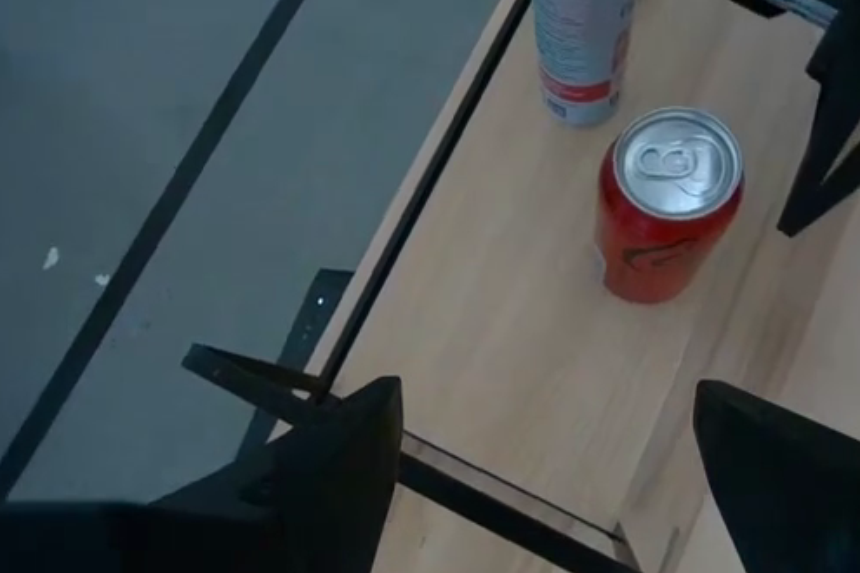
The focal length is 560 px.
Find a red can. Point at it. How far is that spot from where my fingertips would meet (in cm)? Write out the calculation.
Where the fingertips would meet: pixel (565, 411), depth ~ 11.0 cm
Red can: pixel (673, 169), depth ~ 23.7 cm
Ahead = object depth - fingertip depth = 23.7 - 11.0 = 12.7 cm
Right of the fingertips ~ 5.7 cm
Down from the fingertips ~ -8.0 cm
Distance = sqrt(ahead**2 + right**2 + down**2) = sqrt(12.7**2 + 5.7**2 + (-8.0)**2) = 16.1 cm
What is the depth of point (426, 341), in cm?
36.1
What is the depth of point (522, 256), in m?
0.368
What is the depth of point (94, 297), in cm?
142.8
